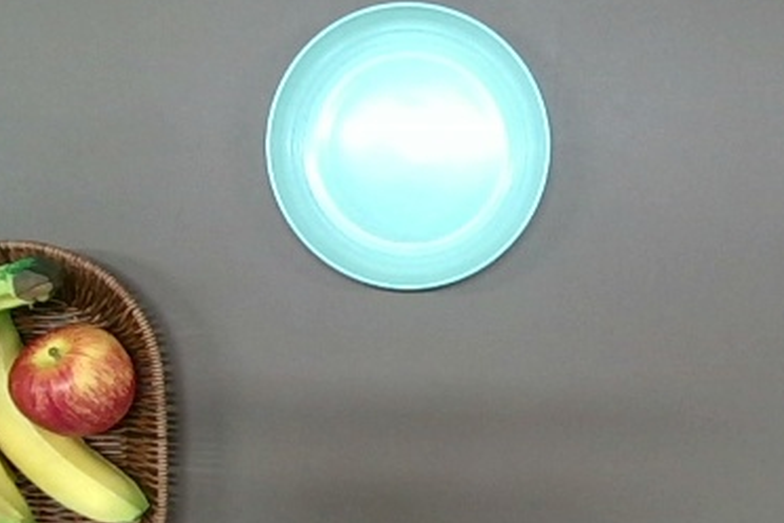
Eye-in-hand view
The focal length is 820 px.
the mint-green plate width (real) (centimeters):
19.7
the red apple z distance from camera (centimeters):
52.6
